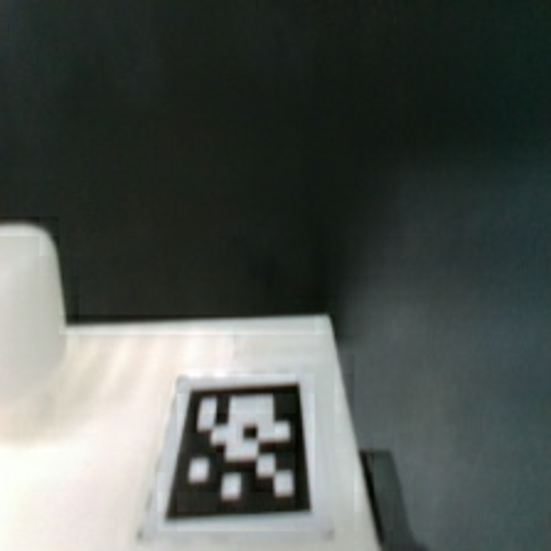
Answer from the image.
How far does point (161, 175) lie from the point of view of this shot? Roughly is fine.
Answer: Depth: 4 in.
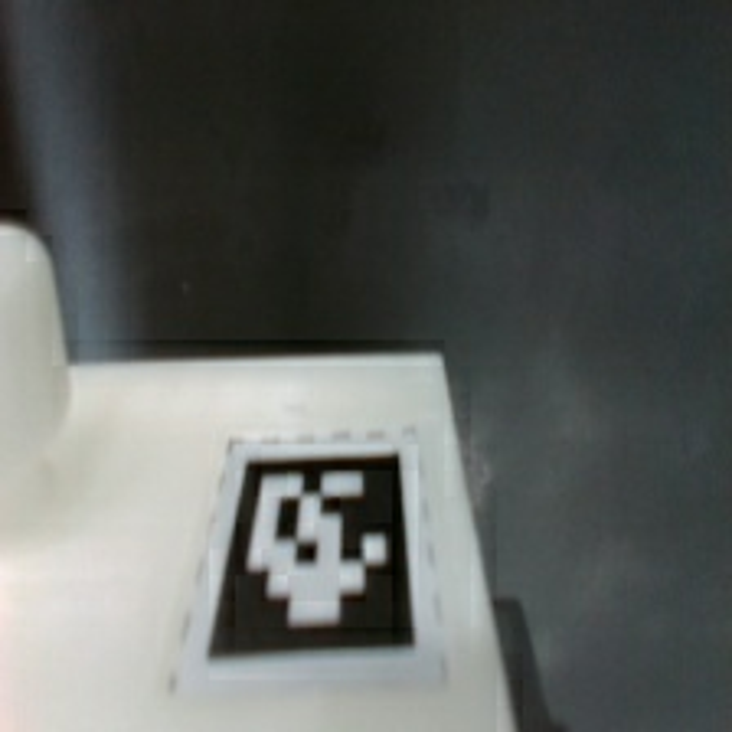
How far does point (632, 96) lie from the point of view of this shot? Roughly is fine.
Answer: Depth: 5 in.
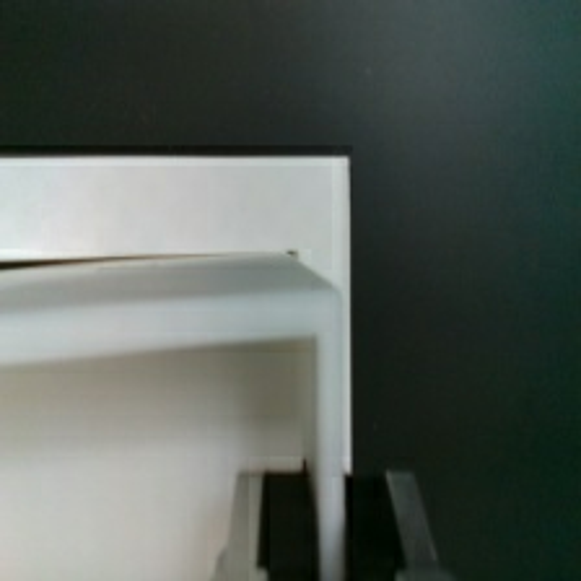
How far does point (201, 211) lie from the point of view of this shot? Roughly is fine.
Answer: Depth: 6 in.
